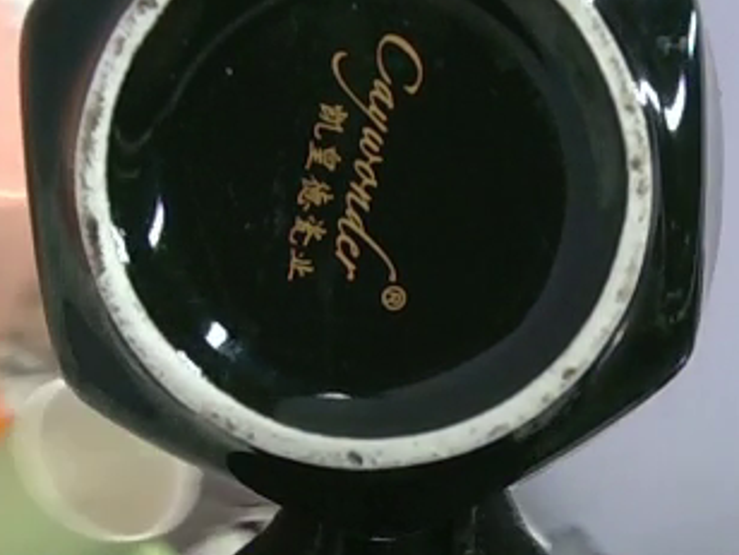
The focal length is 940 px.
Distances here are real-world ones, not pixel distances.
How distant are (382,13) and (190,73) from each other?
1.9cm

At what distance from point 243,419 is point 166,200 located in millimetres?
22

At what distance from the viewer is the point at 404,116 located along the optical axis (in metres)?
0.089

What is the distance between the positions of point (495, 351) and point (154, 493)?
0.393 meters

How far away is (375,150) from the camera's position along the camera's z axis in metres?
0.090

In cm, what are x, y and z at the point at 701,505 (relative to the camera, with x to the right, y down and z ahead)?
(28.1, 19.2, 76.2)

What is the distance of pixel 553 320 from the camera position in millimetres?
85

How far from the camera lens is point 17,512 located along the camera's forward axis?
41.0 cm

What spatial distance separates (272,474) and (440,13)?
4.5 centimetres

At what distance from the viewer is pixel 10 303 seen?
0.363 metres

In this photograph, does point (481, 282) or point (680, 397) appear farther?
point (680, 397)

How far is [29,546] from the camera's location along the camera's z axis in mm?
416

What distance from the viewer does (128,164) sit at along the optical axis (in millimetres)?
90

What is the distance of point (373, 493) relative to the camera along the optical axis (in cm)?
8.8

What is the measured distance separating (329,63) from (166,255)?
0.024 metres

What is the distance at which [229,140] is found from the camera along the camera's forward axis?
0.092m

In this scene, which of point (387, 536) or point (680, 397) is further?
point (680, 397)

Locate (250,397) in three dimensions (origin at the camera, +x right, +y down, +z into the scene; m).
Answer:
(-0.011, 0.011, 0.089)

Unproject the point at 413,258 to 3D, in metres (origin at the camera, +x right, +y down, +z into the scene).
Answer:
(0.004, -0.002, 0.090)

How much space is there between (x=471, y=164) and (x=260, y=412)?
3.0cm

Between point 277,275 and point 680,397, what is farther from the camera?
point 680,397
